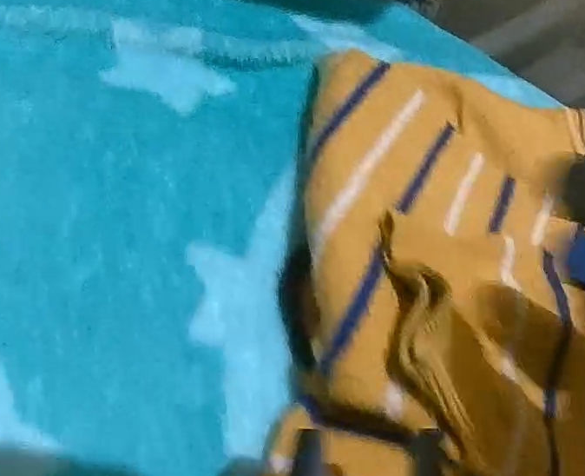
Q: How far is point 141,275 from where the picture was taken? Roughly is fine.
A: I'd say 7 in.
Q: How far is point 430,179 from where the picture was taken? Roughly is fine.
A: I'd say 8 in.
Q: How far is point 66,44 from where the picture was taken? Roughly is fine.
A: I'd say 8 in.
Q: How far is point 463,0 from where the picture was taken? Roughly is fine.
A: I'd say 14 in.
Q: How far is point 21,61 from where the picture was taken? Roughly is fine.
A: I'd say 8 in.
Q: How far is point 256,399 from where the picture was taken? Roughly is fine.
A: I'd say 6 in.
